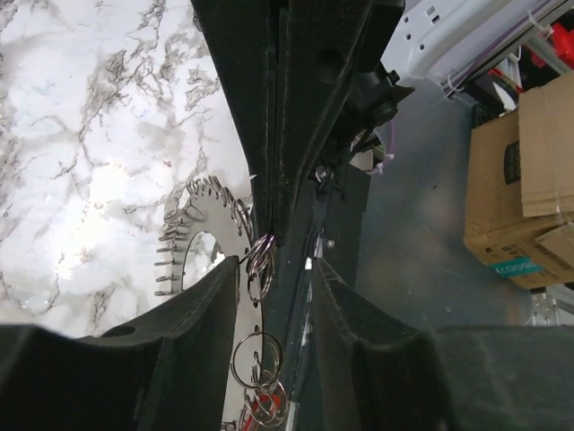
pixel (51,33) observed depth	382 mm
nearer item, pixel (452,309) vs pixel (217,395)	pixel (217,395)
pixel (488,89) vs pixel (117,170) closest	pixel (117,170)
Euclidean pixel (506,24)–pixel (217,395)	759 mm
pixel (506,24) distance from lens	611 mm
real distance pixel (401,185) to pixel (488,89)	393 mm
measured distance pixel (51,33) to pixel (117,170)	173 mm
